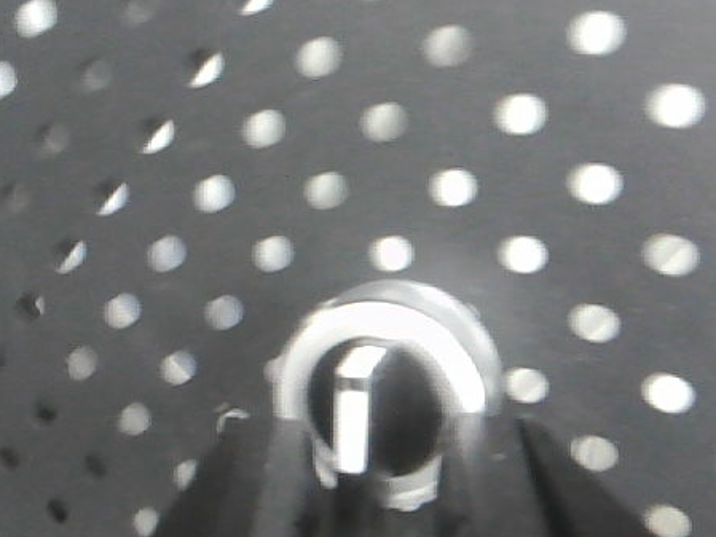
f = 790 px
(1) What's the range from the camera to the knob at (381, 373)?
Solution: That's 13.1 centimetres.
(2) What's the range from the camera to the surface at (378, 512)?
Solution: That's 13.5 centimetres.
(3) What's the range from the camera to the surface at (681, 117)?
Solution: That's 11.8 centimetres.
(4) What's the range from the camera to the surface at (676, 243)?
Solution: That's 12.3 centimetres.
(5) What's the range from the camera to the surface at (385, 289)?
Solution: That's 13.7 centimetres.
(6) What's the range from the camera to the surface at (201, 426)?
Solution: That's 15.9 centimetres.
